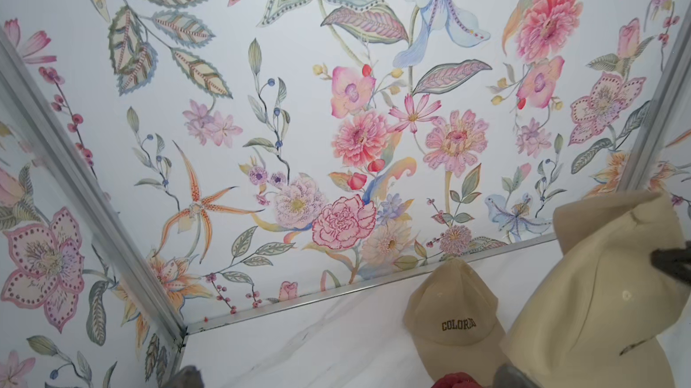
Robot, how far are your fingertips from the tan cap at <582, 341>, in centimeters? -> 25.7 centimetres.
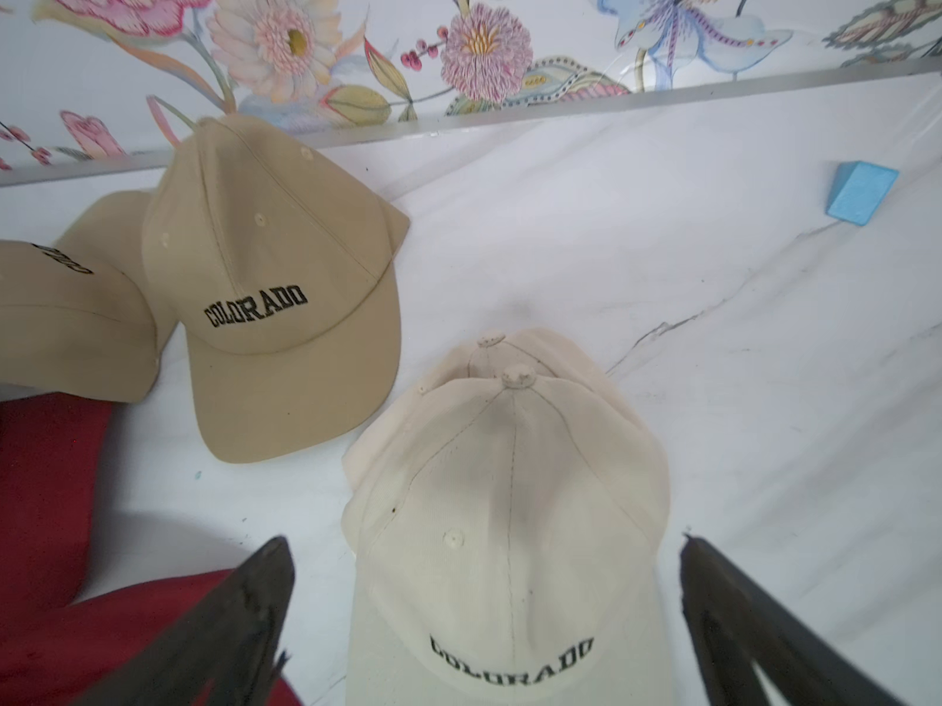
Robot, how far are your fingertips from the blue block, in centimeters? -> 39.4 centimetres.
